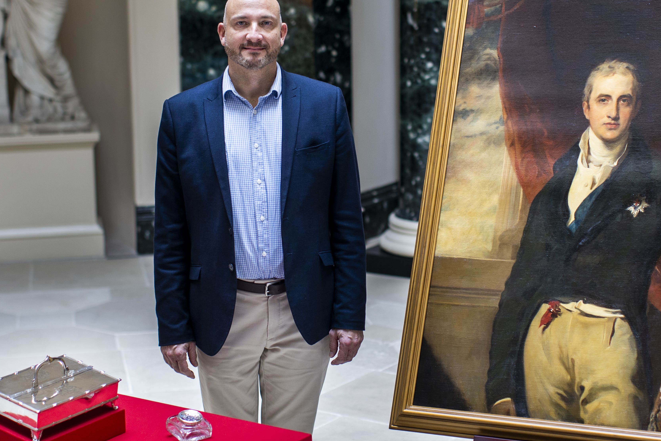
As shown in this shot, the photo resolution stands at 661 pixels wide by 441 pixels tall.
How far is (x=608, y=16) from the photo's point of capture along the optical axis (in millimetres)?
2759

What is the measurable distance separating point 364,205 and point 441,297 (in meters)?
5.19

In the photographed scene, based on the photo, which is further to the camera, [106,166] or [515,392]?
[106,166]

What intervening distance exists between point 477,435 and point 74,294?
4747 millimetres

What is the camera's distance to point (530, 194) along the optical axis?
8.97ft

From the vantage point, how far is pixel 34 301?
6.81 m

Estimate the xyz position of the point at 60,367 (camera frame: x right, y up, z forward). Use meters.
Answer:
(-0.60, -0.33, 2.50)

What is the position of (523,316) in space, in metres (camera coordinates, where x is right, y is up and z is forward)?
(0.47, -0.23, 2.67)

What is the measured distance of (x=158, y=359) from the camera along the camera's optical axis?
569 cm

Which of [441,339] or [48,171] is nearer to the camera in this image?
[441,339]

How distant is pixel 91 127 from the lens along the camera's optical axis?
787cm

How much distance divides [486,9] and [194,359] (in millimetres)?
1259

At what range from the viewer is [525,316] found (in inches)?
105

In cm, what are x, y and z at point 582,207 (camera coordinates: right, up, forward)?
(61, 3, 267)

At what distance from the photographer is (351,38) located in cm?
786

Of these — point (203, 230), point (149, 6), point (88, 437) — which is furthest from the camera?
point (149, 6)

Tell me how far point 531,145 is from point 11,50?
224 inches

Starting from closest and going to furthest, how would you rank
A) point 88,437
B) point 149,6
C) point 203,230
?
point 88,437 → point 203,230 → point 149,6

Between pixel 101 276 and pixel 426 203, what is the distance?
4.90m

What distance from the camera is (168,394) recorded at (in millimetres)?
5204

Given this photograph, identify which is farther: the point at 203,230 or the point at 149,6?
the point at 149,6

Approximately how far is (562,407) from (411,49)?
15.3ft

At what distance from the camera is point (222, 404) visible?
3.16 meters
